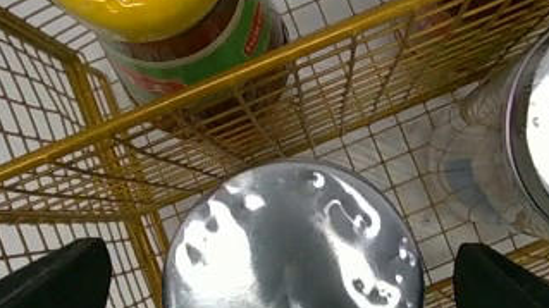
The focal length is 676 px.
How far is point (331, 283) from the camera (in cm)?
14.2
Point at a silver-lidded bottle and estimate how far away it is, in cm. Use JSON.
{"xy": [293, 291], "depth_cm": 14.2}
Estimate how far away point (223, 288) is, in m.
0.14
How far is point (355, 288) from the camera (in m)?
0.14
